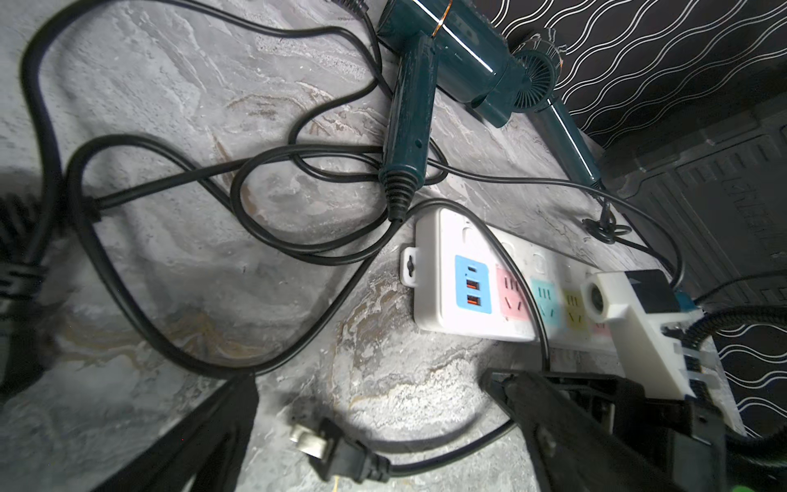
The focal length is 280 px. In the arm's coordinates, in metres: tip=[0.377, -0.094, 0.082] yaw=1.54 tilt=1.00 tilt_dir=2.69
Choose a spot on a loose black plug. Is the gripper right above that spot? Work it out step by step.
Loose black plug: pixel (336, 451)
Spot straight below the gripper: (319, 377)
Offset right in the image ≈ 0.001 m
Offset up in the image ≈ -0.026 m
Image right, in the arm's axes = (cos(yaw), sin(yaw)) = (cos(1.54), sin(1.54)) = (0.031, 1.000)
Image up, in the arm's axes = (-sin(yaw), cos(yaw)) = (-1.000, 0.031)
Move = offset right × image right + offset up × image up = 0.001 × (0.031, 1.000) + (-0.026) × (-1.000, 0.031) = (0.026, 0.000) m
New position = tip + move = (0.377, -0.094) + (0.026, 0.000) = (0.403, -0.094) m
Distance to move = √(0.026² + 0.000²) = 0.026 m
Lined up (within 0.02 m)? 0.026 ≥ 0.02, so no
